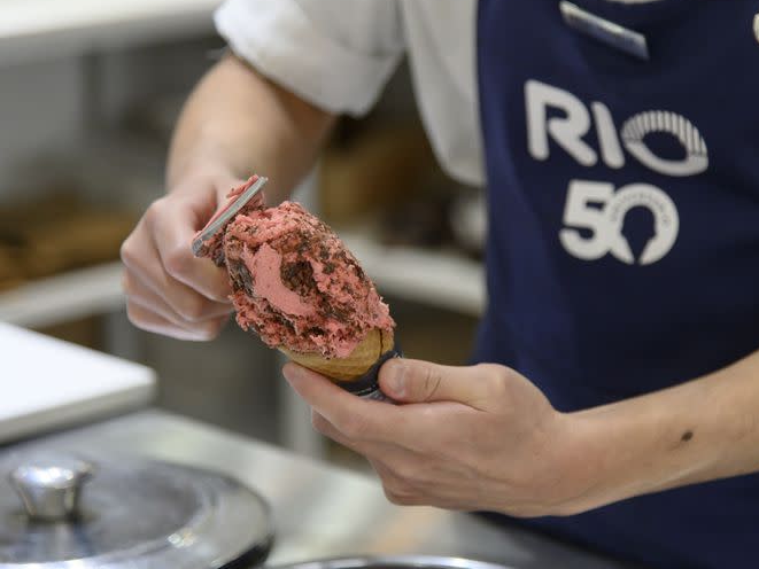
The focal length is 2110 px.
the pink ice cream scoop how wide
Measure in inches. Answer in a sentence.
From the image, the width of the pink ice cream scoop is estimated at 2.8 in.

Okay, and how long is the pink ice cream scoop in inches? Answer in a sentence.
The span of the pink ice cream scoop along its longest direction is 5.3 in.

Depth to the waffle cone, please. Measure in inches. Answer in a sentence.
From the viewpoint of this photo, the waffle cone is 47.4 in away.

